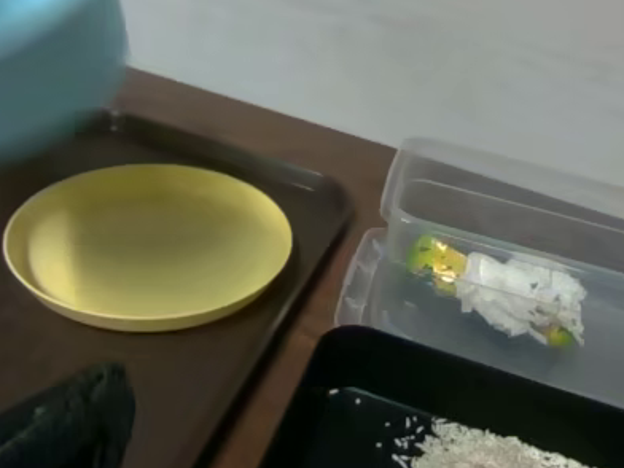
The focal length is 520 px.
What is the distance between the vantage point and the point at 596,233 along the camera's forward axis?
14.85 inches

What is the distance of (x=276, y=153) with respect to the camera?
555 mm

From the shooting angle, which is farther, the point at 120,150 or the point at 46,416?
the point at 120,150

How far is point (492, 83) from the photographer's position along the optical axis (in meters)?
0.538

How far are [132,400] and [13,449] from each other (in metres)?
0.031

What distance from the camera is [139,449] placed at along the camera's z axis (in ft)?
0.863

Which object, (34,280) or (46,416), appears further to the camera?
(34,280)

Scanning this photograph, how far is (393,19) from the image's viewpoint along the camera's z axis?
548 mm

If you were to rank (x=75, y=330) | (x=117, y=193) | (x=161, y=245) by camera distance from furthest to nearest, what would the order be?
(x=117, y=193) → (x=161, y=245) → (x=75, y=330)

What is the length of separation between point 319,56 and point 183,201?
0.870ft

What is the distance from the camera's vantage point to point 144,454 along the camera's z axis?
262 mm

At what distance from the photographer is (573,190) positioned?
21.85 inches

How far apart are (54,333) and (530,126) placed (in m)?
0.482

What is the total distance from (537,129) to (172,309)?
1.392ft

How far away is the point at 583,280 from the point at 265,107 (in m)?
0.431

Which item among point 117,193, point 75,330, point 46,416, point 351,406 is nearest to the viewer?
point 46,416

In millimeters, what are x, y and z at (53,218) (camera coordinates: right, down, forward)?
(-184, -11, 395)

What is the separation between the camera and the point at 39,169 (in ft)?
1.505

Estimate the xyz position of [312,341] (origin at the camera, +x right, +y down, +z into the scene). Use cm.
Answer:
(0.2, 6.8, 33.5)

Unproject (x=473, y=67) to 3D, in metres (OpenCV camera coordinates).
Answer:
(0.176, -0.181, 0.538)

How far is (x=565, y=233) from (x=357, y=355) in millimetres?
204

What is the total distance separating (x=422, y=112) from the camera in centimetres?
58.3

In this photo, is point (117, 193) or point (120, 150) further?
point (120, 150)
